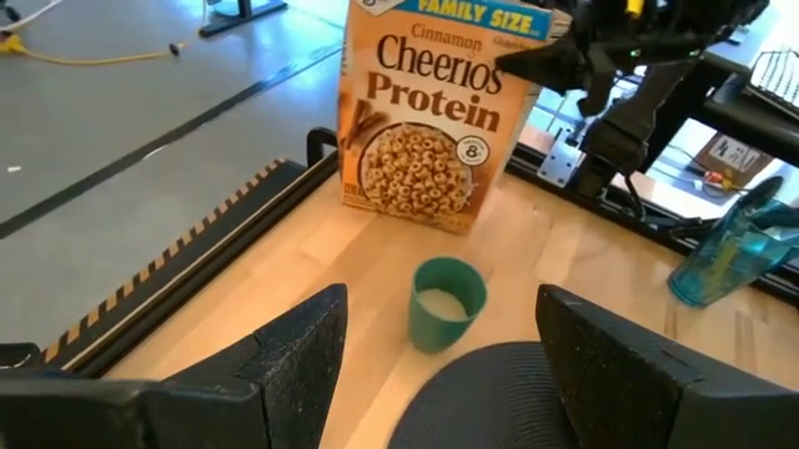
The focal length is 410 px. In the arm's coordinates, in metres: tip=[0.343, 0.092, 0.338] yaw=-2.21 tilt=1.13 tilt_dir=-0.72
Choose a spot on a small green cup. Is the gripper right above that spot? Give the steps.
Small green cup: at (446, 301)
Where the gripper would land: below the image
Error right in the image ≈ 0.091 m
Error up in the image ≈ 0.207 m
Image right, in the arm's axes = (cos(yaw), sin(yaw)) = (cos(-2.21), sin(-2.21)) = (-0.597, -0.803)
Image up, in the arm's axes = (-sin(yaw), cos(yaw)) = (0.803, -0.597)
Move = error right × image right + error up × image up = 0.091 × (-0.597, -0.803) + 0.207 × (0.803, -0.597) = (0.112, -0.197) m
Target = tip + move = (0.343, 0.092) + (0.112, -0.197) = (0.455, -0.105) m
Length of the move = √(0.112² + (-0.197)²) = 0.227 m
Lined up (within 0.02 m)? 0.227 ≥ 0.02, so no
